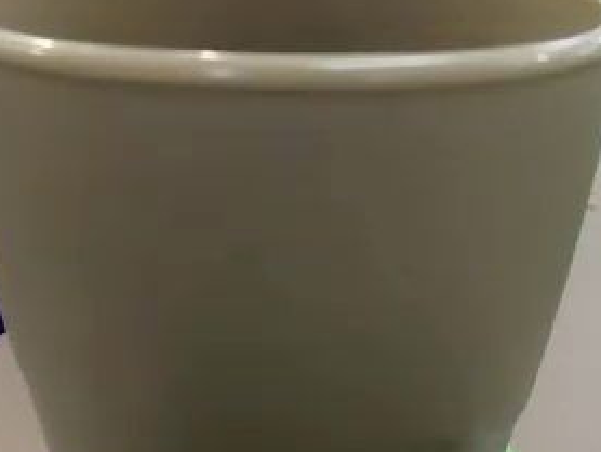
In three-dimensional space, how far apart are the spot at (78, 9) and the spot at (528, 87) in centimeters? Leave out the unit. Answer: 6.5
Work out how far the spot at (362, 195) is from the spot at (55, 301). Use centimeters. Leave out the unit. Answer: 3.0
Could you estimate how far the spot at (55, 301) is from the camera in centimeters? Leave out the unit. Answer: 6.9
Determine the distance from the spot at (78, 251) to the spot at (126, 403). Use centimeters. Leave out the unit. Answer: 1.7
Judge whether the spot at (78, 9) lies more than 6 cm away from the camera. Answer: yes
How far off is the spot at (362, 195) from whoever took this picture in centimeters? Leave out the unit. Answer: 5.8
